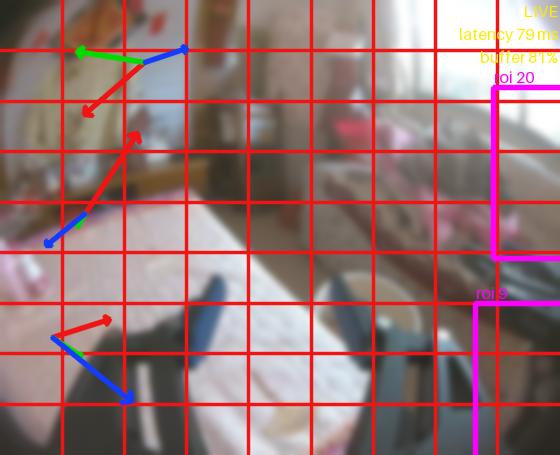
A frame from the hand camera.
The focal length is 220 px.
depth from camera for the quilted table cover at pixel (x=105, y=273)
approx. 34.7 centimeters
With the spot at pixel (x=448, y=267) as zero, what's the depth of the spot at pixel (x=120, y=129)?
approx. 48.8 centimeters
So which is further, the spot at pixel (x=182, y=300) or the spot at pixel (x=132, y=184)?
the spot at pixel (x=132, y=184)
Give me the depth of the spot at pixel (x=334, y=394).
approx. 20.0 centimeters
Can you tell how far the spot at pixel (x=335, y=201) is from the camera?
approx. 82.7 centimeters
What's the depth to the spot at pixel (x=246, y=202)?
approx. 149.8 centimeters
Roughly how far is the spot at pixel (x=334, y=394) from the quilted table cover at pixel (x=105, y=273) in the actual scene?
approx. 47.3 centimeters
